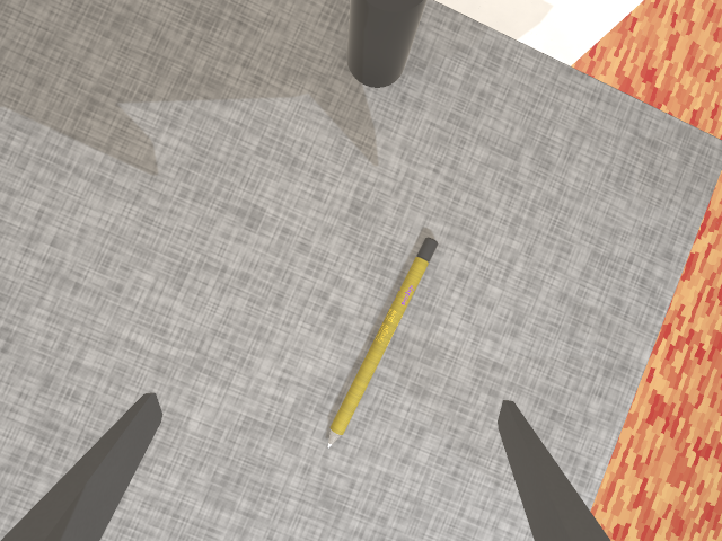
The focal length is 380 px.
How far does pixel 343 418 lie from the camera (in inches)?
8.79

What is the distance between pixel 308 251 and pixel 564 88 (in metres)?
0.197

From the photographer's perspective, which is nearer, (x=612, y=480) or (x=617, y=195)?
(x=617, y=195)

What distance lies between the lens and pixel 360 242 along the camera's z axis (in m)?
0.236

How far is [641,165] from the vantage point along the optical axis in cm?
25.0

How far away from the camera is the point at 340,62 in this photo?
238 mm

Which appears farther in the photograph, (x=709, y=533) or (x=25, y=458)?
(x=709, y=533)

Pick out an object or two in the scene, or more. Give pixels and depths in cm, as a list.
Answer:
- pen [381, 339]: 22.6 cm
- cylinder [381, 38]: 19.1 cm

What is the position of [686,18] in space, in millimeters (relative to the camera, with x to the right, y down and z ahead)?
(870, -674, 1017)

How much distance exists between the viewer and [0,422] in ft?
0.715

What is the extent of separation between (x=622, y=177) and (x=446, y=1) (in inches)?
20.72

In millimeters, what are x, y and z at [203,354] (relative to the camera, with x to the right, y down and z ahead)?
(-94, 50, 227)

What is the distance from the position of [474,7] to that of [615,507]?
118.0 cm

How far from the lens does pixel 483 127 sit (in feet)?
0.798

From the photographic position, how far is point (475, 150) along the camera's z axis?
0.243 meters

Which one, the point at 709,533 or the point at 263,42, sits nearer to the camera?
the point at 263,42

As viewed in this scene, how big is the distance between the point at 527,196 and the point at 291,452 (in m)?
0.217

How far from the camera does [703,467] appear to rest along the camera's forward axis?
38.83 inches
